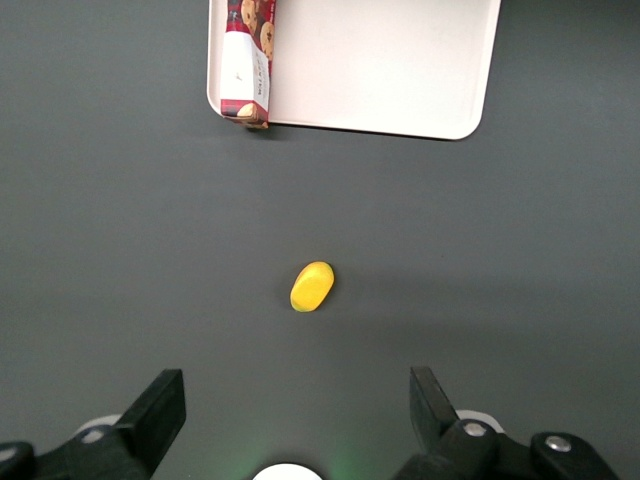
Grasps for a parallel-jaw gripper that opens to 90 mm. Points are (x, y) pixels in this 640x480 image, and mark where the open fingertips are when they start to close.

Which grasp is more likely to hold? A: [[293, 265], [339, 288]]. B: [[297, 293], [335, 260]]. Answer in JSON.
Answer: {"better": "A", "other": "finger_hits_object"}

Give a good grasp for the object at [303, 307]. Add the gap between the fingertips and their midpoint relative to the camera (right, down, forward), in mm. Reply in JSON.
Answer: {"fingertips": [[292, 273], [331, 295]], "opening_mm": 68, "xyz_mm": [-17, 59, 587]}

